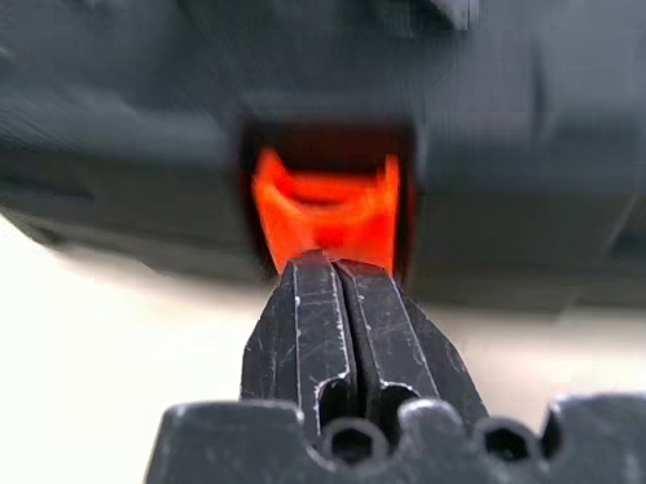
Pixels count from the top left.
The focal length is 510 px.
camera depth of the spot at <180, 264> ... 14 centimetres
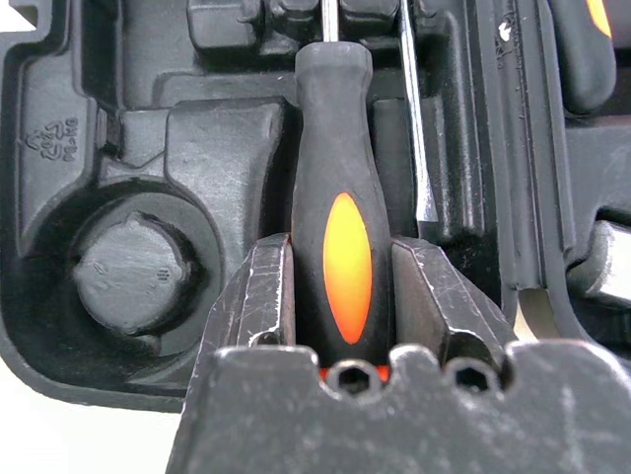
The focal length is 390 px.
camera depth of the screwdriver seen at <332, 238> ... 8 centimetres
